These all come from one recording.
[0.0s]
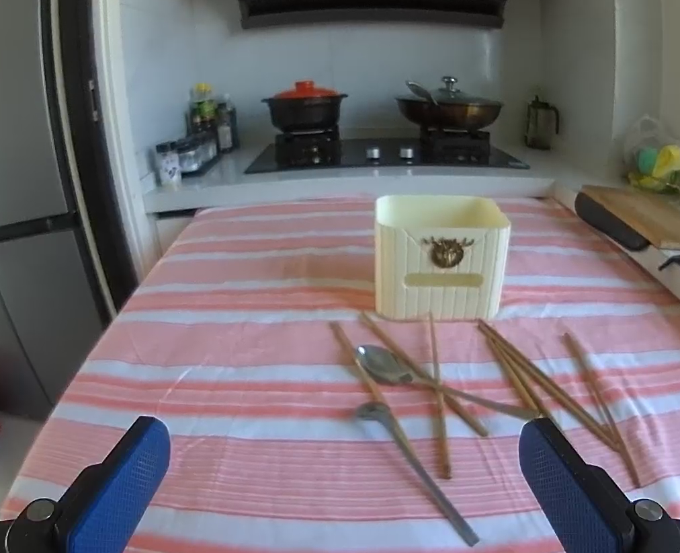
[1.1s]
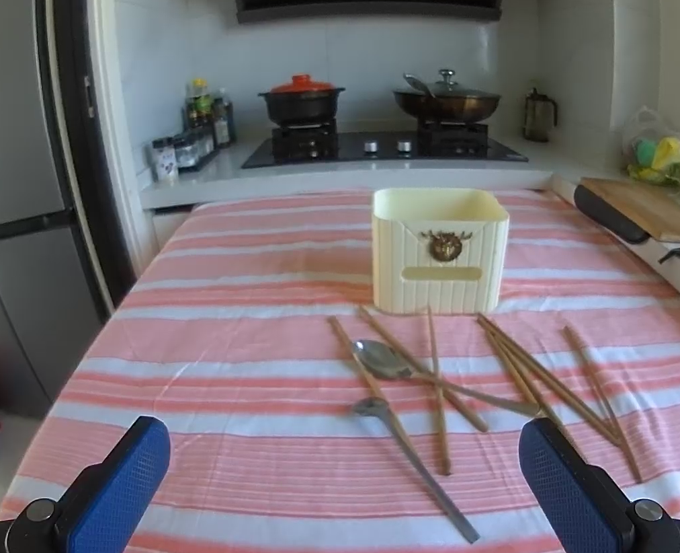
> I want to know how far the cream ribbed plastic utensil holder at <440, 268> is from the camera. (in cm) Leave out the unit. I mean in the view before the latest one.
47.0
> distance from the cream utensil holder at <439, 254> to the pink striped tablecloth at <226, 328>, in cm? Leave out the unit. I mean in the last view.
26.9
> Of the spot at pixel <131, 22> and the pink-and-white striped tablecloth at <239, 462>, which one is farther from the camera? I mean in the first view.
spot at pixel <131, 22>
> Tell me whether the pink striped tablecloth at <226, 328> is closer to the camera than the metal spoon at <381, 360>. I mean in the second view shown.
no
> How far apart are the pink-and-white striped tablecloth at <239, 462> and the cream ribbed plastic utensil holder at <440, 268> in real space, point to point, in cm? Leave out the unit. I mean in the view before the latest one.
30.2
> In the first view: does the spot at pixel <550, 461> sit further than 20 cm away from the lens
no
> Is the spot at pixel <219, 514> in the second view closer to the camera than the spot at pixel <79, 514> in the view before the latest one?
no
